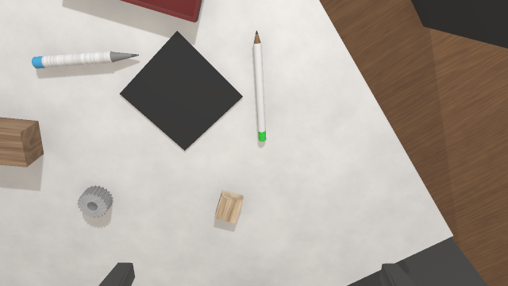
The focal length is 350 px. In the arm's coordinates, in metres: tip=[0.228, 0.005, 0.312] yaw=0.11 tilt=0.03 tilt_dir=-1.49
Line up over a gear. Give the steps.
Gear: pixel (95, 202)
Spot straight below the gripper: (257, 57)
Error right in the picture ~ -0.200 m
Error up in the picture ~ -0.175 m
Picture right, in the arm's axes = (cos(yaw), sin(yaw)) = (cos(0.11), sin(0.11)) = (0.994, 0.110)
Picture up, in the arm's axes = (-sin(yaw), cos(yaw)) = (-0.110, 0.994)
Move = error right * picture right + error up * picture up = -0.200 * (0.994, 0.110) + (-0.175) * (-0.110, 0.994) = (-0.180, -0.196) m
Target = tip + move = (0.228, 0.005) + (-0.180, -0.196) = (0.048, -0.191) m
Length of the move = sqrt((-0.180)**2 + (-0.196)**2) = 0.266 m
Lined up before moving (within 0.02 m)? 0.266 >= 0.02, so no
